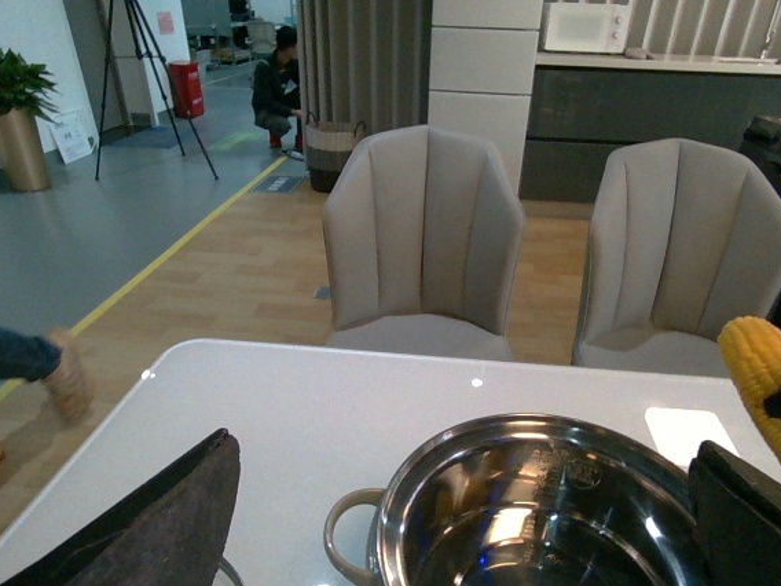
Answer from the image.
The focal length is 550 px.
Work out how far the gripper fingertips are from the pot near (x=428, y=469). About 318 millimeters
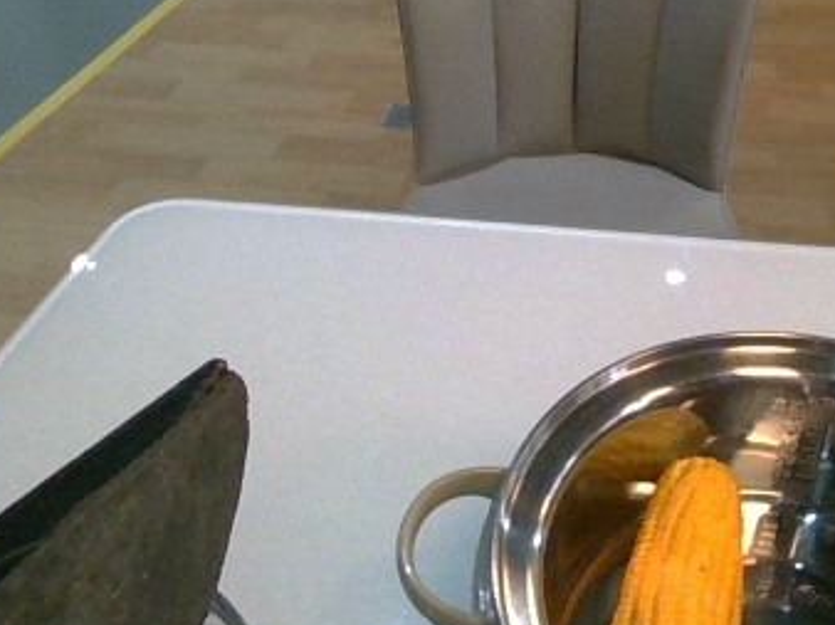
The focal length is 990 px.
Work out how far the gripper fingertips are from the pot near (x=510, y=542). About 283 millimeters
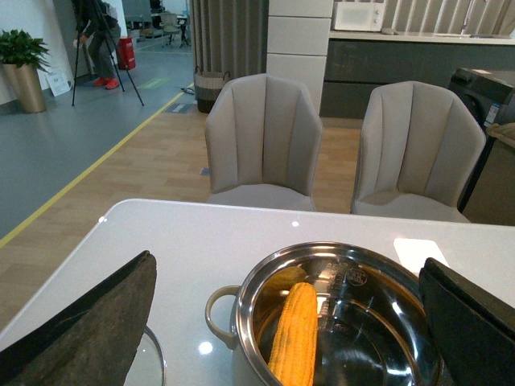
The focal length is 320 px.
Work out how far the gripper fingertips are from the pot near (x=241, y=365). About 274 millimeters
